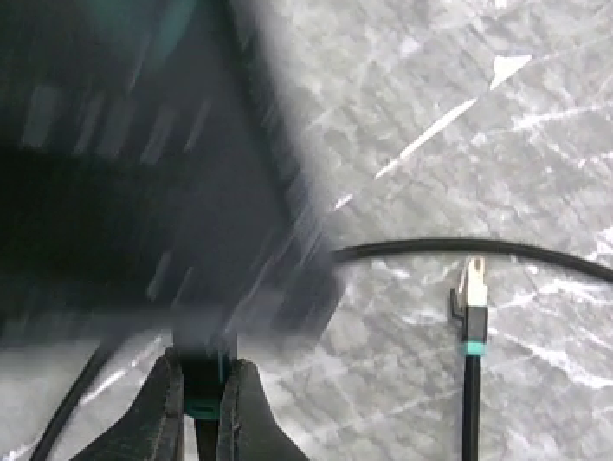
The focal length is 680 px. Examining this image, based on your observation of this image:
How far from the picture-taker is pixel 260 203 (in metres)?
0.082

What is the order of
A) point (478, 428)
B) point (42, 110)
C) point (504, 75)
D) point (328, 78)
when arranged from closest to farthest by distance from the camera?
1. point (42, 110)
2. point (478, 428)
3. point (328, 78)
4. point (504, 75)

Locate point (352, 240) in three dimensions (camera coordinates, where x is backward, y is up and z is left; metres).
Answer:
(-0.307, -0.005, -0.020)

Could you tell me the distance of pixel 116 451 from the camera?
8.7 cm

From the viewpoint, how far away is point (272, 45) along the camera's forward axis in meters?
0.313

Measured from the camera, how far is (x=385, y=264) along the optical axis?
1.013 ft

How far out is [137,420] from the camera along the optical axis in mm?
101

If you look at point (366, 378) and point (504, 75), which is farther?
point (504, 75)

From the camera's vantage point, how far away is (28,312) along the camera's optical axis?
6.7cm

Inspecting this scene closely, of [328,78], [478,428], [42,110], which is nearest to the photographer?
[42,110]

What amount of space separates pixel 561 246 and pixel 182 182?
0.952 feet

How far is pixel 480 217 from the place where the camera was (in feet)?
1.065

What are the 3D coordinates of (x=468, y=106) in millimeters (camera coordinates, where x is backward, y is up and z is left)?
(-333, 57, -74)

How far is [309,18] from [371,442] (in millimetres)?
192

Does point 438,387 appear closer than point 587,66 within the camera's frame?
Yes

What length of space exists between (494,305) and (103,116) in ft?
0.911

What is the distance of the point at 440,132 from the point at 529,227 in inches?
2.38

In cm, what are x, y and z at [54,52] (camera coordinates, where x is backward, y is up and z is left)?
(-6.1, 1.6, 2.3)

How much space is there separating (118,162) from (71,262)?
0.012 m

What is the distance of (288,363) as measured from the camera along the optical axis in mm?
290

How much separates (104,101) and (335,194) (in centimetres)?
24.5

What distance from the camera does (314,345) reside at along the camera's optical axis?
294mm

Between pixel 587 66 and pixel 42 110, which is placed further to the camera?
pixel 587 66
